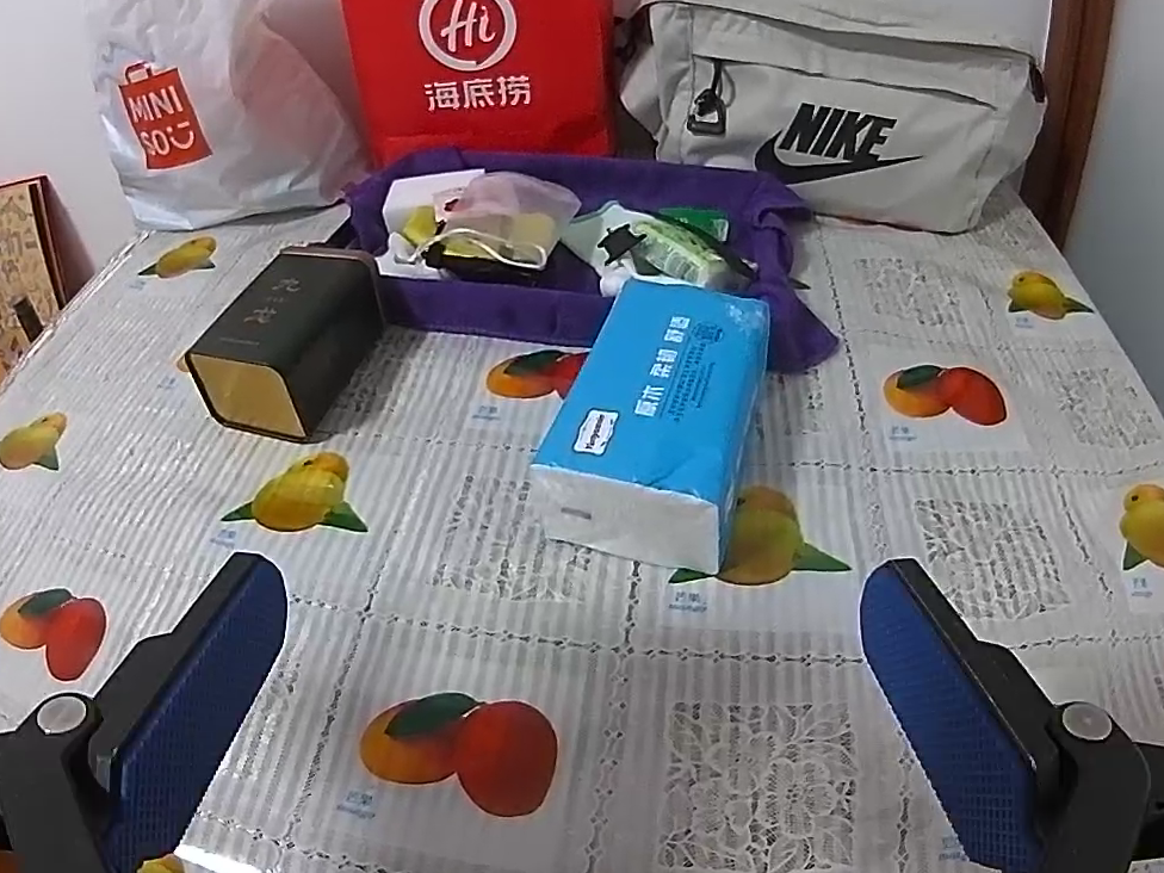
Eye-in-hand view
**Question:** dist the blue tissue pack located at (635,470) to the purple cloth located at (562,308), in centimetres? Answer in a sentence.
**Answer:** The Euclidean distance from the blue tissue pack located at (635,470) to the purple cloth located at (562,308) measures 17.3 cm.

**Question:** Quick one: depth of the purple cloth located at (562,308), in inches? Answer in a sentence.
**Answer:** From the lens, the purple cloth located at (562,308) is about 18.4 in away.

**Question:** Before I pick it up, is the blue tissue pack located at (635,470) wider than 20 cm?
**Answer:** nope

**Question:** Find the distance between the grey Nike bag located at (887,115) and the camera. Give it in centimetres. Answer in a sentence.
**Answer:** The distance from the camera to the grey Nike bag located at (887,115) is 53.5 cm.

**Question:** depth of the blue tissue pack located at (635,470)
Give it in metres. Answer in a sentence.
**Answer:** Relative to the camera, the blue tissue pack located at (635,470) sits at a depth of 0.319 m.

